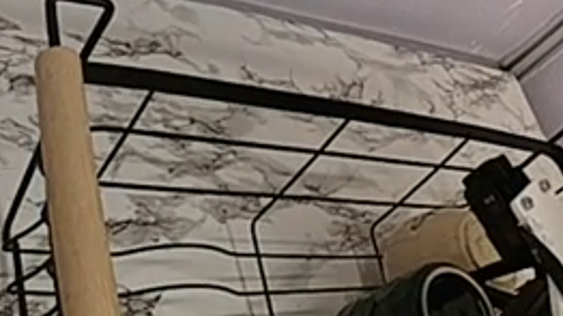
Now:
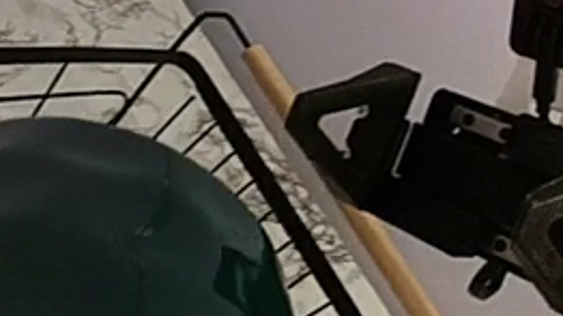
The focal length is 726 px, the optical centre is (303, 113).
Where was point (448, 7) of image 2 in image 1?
out of view
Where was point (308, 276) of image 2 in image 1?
out of view
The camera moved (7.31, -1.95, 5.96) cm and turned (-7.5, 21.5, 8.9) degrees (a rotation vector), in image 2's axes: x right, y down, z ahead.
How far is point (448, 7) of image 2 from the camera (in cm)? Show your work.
In image 1: out of view, so can't triangulate
Depth ~ 79.2 cm
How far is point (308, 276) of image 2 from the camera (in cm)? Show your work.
In image 1: out of view, so can't triangulate
Depth ~ 74.3 cm
